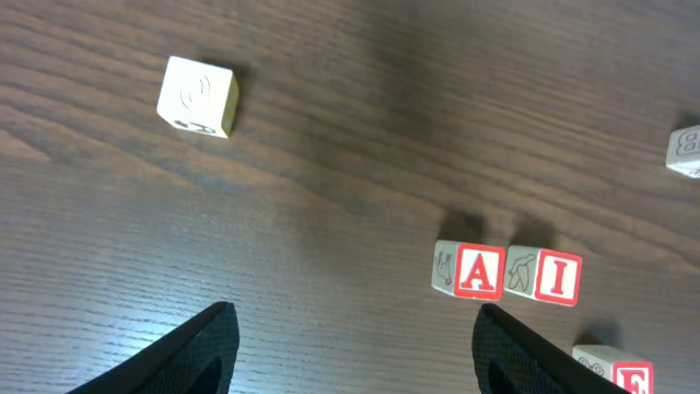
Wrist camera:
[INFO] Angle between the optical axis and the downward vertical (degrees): 11
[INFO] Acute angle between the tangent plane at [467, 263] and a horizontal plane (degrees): 1
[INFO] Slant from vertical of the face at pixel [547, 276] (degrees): 89
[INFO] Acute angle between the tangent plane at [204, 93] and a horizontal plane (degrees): 1
